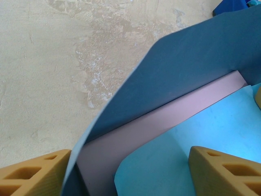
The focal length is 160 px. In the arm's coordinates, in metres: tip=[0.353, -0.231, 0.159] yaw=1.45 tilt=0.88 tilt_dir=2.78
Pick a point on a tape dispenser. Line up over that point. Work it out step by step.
Tape dispenser: at (233, 6)
Spot straight below the gripper: (130, 155)
Offset right in the image ≈ 0.257 m
Offset up in the image ≈ 0.311 m
Image right, in the arm's axes = (cos(yaw), sin(yaw)) = (cos(1.45), sin(1.45)) = (0.121, 0.993)
Image up, in the arm's axes = (-sin(yaw), cos(yaw)) = (-0.993, 0.121)
Move = offset right × image right + offset up × image up = 0.257 × (0.121, 0.993) + 0.311 × (-0.993, 0.121) = (-0.278, 0.293) m
New position = tip + move = (0.353, -0.231) + (-0.278, 0.293) = (0.075, 0.062) m
Length of the move = √((-0.278)² + 0.293²) = 0.404 m
Lined up to begin with (within 0.02 m)? 0.404 ≥ 0.02, so no
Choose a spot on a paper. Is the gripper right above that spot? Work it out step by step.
Paper: at (191, 69)
Spot straight below the gripper: (130, 155)
Offset right in the image ≈ 0.026 m
Offset up in the image ≈ 0.043 m
Image right, in the arm's axes = (cos(yaw), sin(yaw)) = (cos(1.45), sin(1.45)) = (0.121, 0.993)
Image up, in the arm's axes = (-sin(yaw), cos(yaw)) = (-0.993, 0.121)
Move = offset right × image right + offset up × image up = 0.026 × (0.121, 0.993) + 0.043 × (-0.993, 0.121) = (-0.040, 0.031) m
New position = tip + move = (0.353, -0.231) + (-0.040, 0.031) = (0.313, -0.200) m
Length of the move = √((-0.040)² + 0.031²) = 0.051 m
Lined up (within 0.02 m)? 0.051 ≥ 0.02, so no
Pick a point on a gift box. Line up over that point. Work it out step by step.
Gift box: at (163, 123)
Spot straight below the gripper: (130, 155)
Offset right in the image ≈ 0.020 m
Offset up in the image ≈ 0.019 m
Image right, in the arm's axes = (cos(yaw), sin(yaw)) = (cos(1.45), sin(1.45)) = (0.121, 0.993)
Image up, in the arm's axes = (-sin(yaw), cos(yaw)) = (-0.993, 0.121)
Move = offset right × image right + offset up × image up = 0.020 × (0.121, 0.993) + 0.019 × (-0.993, 0.121) = (-0.016, 0.022) m
New position = tip + move = (0.353, -0.231) + (-0.016, 0.022) = (0.337, -0.209) m
Length of the move = √((-0.016)² + 0.022²) = 0.027 m
Lined up to begin with (within 0.02 m)? 0.027 ≥ 0.02, so no
